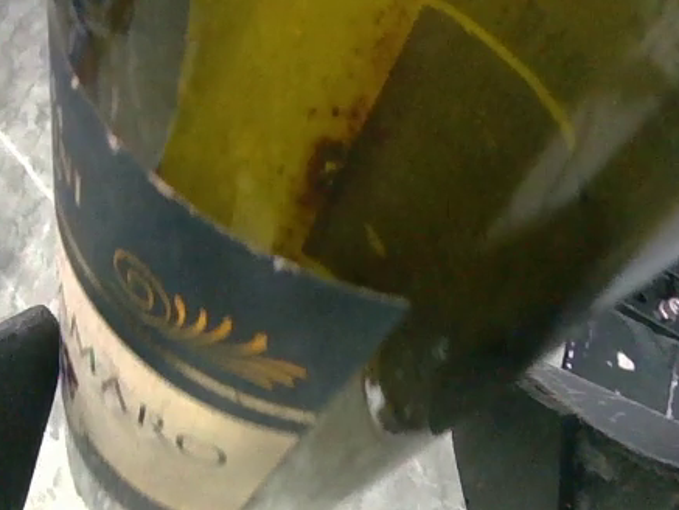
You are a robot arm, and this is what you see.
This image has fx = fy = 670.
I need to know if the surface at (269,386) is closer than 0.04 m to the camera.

nope

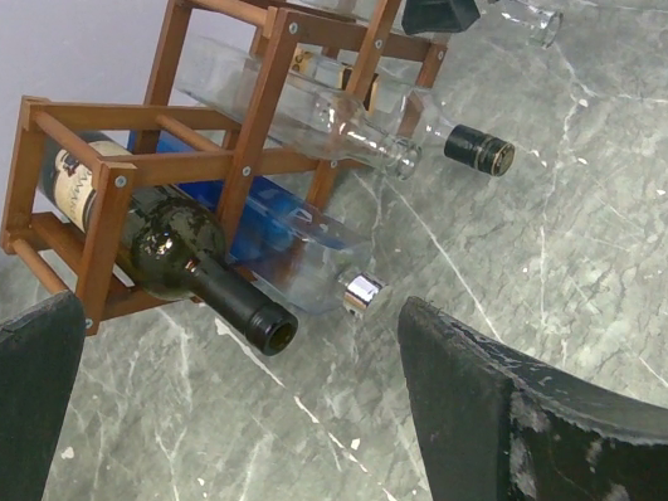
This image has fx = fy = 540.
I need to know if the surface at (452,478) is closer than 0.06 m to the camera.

nope

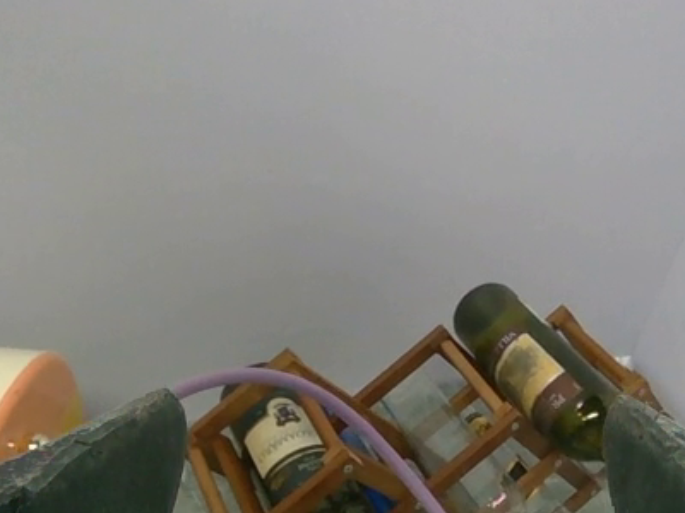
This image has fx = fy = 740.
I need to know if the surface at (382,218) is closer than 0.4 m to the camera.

nope

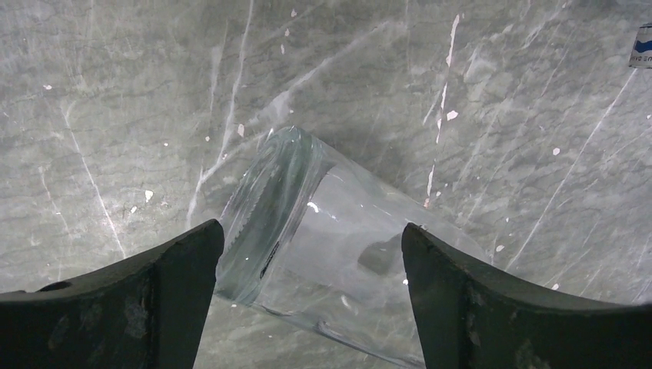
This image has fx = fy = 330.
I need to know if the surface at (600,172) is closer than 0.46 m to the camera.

yep

